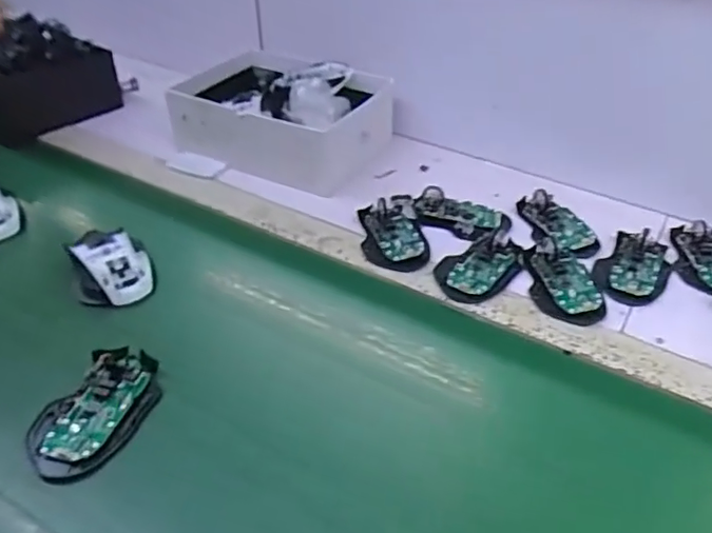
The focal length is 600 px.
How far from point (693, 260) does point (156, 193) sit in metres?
0.643

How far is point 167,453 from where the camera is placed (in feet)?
1.558

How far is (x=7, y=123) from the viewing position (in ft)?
2.828

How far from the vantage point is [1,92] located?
841mm

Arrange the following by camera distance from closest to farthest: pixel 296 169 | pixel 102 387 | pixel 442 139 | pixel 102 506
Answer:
pixel 102 506, pixel 102 387, pixel 296 169, pixel 442 139

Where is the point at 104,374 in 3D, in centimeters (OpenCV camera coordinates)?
(-20.4, 8.8, 50.9)

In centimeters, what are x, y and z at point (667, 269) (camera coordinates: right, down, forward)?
(34.3, 0.3, 64.2)

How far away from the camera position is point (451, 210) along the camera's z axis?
0.709 m

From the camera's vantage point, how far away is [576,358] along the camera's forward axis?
541 mm

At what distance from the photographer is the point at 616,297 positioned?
1.979ft

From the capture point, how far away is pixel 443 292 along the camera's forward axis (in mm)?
607

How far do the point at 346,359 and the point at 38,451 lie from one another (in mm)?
247

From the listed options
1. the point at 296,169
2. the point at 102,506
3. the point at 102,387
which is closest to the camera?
the point at 102,506

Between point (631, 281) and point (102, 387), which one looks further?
point (631, 281)

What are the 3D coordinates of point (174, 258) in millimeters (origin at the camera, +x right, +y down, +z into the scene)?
(-191, -8, 655)

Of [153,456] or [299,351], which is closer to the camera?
[153,456]

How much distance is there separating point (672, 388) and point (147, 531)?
43.4 centimetres

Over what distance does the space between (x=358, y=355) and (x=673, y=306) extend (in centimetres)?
32.6

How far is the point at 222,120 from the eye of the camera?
779mm

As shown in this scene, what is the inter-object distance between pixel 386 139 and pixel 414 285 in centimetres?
30.5

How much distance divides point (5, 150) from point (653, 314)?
83.2 centimetres

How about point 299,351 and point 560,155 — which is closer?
point 299,351

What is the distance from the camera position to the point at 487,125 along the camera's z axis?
2.810ft
